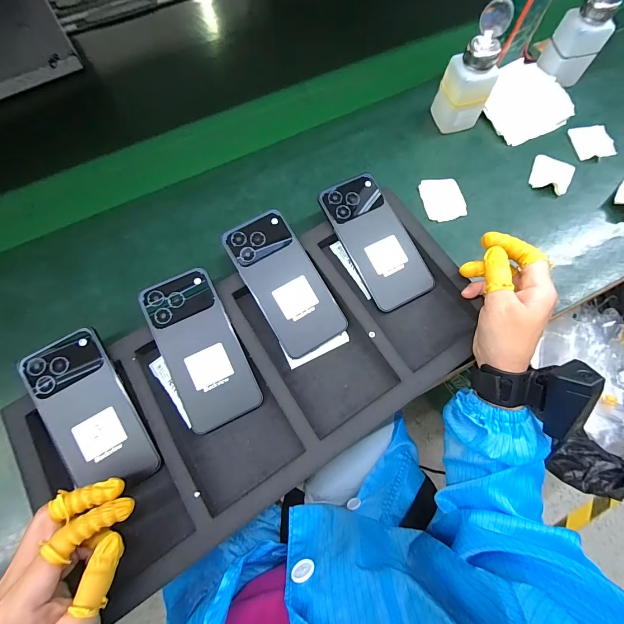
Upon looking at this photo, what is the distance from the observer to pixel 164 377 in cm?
34.5

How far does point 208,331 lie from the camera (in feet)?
1.103

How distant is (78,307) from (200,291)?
6.41 inches

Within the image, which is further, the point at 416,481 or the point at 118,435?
the point at 416,481

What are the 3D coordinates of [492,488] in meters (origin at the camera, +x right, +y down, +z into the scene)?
(0.177, 0.172, 0.309)

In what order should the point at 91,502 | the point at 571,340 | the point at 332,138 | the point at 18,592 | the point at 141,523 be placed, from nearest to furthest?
1. the point at 18,592
2. the point at 91,502
3. the point at 141,523
4. the point at 332,138
5. the point at 571,340

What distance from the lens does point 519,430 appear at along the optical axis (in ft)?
0.977

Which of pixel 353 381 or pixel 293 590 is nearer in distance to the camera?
pixel 293 590

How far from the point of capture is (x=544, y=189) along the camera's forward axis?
0.429 meters

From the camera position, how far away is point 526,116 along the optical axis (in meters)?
0.455

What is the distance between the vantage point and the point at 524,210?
0.424 metres

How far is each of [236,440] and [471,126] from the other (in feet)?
1.694

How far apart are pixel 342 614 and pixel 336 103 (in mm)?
620

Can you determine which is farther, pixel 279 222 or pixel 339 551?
pixel 279 222

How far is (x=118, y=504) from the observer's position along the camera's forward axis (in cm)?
25.9

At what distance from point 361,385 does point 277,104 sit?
0.440m

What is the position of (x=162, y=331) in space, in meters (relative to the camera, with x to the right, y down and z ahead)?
(-0.155, 0.021, 0.330)

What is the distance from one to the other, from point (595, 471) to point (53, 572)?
2.034 ft

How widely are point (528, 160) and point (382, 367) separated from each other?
36.9 centimetres

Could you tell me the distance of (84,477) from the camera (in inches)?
11.53

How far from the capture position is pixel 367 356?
34.7cm

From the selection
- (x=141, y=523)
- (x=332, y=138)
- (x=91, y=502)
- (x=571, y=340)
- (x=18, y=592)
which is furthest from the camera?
(x=571, y=340)

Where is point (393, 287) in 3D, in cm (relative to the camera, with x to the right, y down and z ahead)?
(9.4, -2.9, 36.4)
